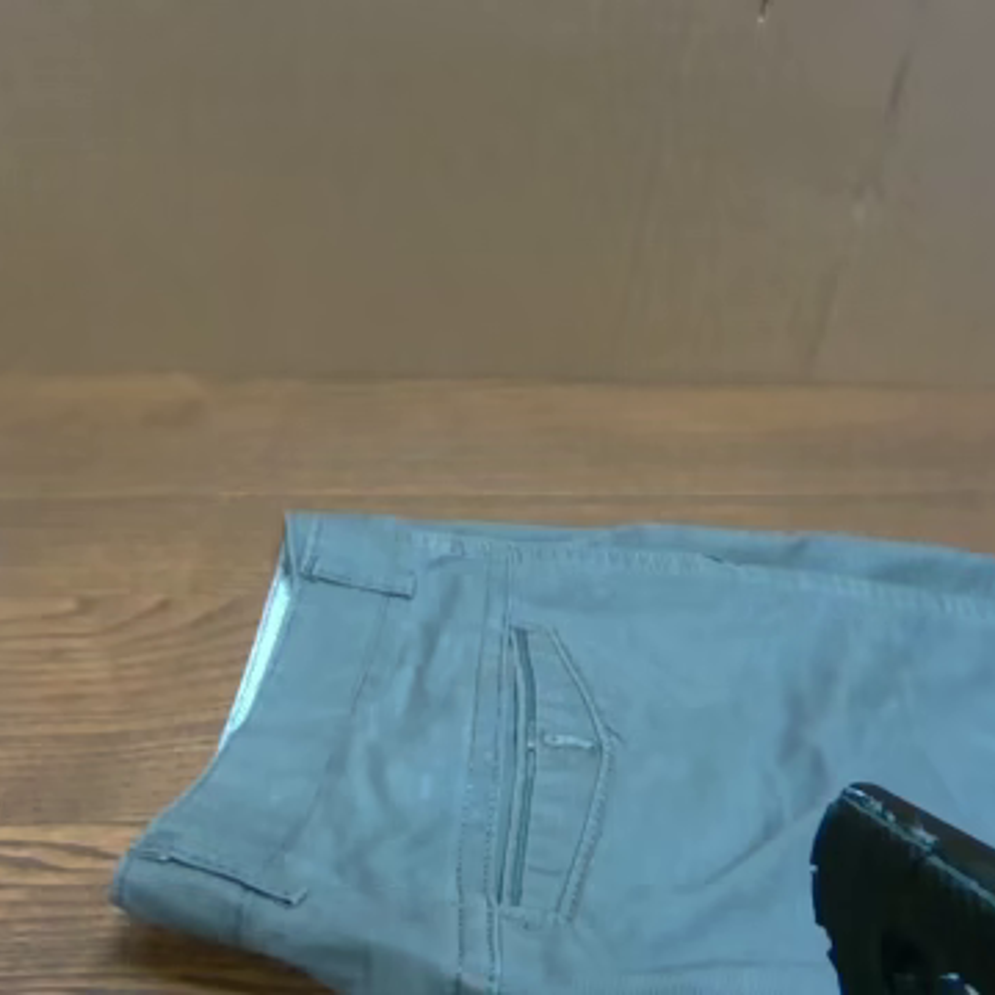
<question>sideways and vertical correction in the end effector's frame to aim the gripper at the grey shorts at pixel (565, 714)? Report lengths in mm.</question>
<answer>Go 64 millimetres to the right and 153 millimetres down.</answer>
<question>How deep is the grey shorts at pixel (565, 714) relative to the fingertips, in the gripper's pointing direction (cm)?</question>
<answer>Roughly 20.2 centimetres.</answer>
